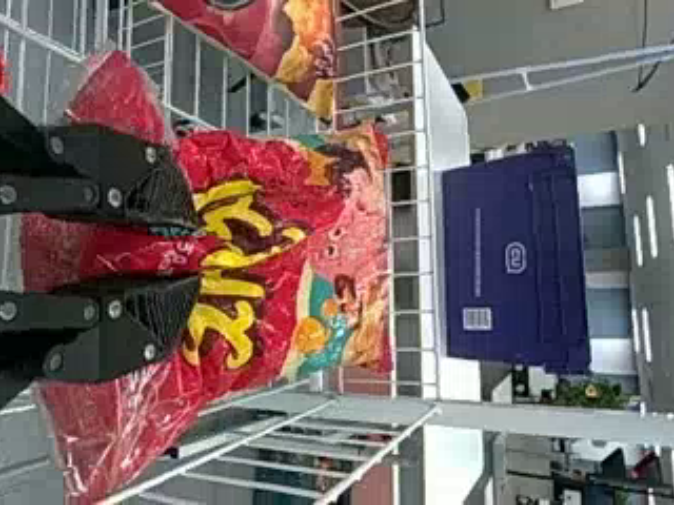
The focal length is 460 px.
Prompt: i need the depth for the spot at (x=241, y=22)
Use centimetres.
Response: 25.3 cm, roughly.

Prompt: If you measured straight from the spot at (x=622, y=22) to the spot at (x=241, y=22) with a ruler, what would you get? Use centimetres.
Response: It's about 208.3 cm.

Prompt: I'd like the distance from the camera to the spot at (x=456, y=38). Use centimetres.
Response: Somewhere near 211.2 cm.

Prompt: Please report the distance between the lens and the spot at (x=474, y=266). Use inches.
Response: Approximately 45.2 in.

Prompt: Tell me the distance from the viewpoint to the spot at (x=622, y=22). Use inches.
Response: Its depth is about 69.7 in.

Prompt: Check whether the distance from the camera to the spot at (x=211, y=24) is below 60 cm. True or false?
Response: true

